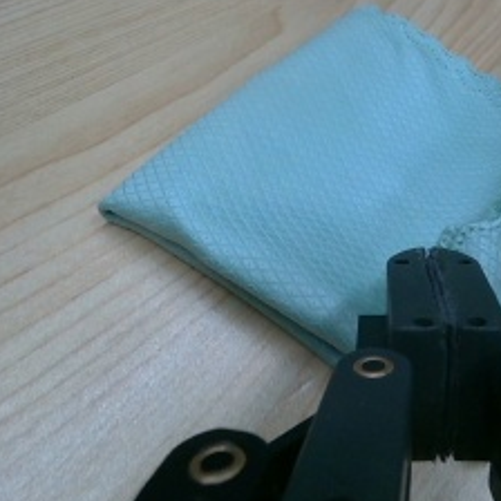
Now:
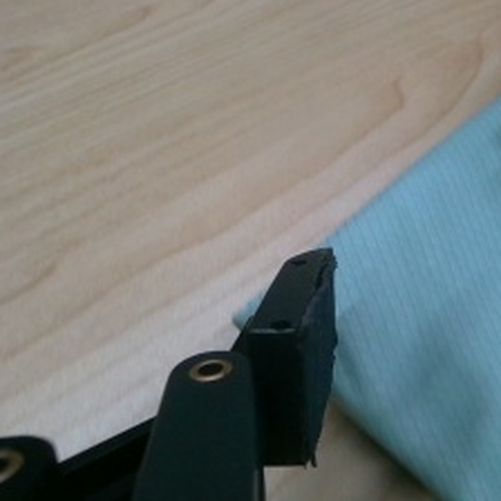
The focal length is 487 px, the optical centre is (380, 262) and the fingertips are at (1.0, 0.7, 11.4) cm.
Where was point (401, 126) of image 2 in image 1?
[279, 49]
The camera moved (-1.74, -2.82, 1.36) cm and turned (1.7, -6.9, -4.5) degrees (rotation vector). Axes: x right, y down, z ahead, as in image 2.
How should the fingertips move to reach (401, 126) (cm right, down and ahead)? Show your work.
Same point in image 1: (279, 49)
Lens distortion: small
Without the rotation = (279, 49) rotated by (-1.7, 6.9, 4.5) degrees = (356, 64)
Parallax in y = 64 - 126 = -62 px
Pixels from centre = 64 - 262 = -198 px
Depth = (focal length * move down - pixels from centre * move ahead) / parallax = (487 * (-2.82) - (-198) * 1.36) / (-62) = (-1373.34 - (-269.28)) / (-62) = -1104.06 / (-62) = 17.8 cm
Right of the camera = (x - centre x) * depth / focal length = (401 - 380) * 17.8 / 487 = 0.8 cm
Down from the camera = (y - centre y) * depth / focal length = (126 - 262) * 17.8 / 487 = -5.0 cm
From the fingertips = (right, down, depth) - fingertips = (0.8, -5.0, 17.8) - (1.0, 0.7, 11.4) = (-0.2, -5.7, 6.4) cm
Is that point where the fingertips would close? no
